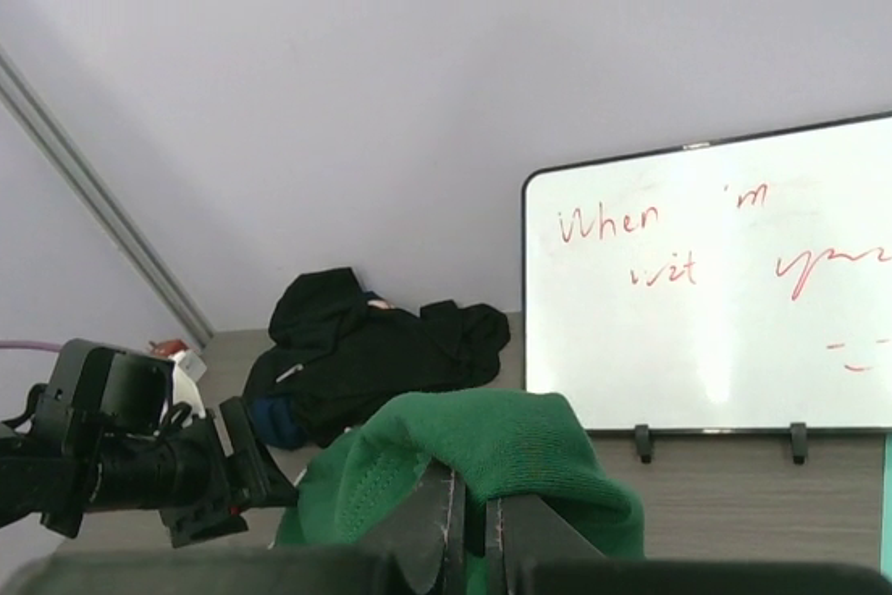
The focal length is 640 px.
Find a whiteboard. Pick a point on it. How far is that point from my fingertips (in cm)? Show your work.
Where the fingertips would meet: at (480, 464), depth ≈ 14.9 cm
Whiteboard: at (760, 282), depth ≈ 61.6 cm
Forward = object depth - fingertip depth = 61.6 - 14.9 = 46.7 cm
Right of the fingertips ≈ 26.5 cm
Down from the fingertips ≈ -12.1 cm
Distance = sqrt(forward^2 + right^2 + down^2) = sqrt(46.7^2 + 26.5^2 + (-12.1)^2) = 55.0 cm
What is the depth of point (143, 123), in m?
0.79
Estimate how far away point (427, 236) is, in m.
0.82
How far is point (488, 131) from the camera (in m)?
0.70
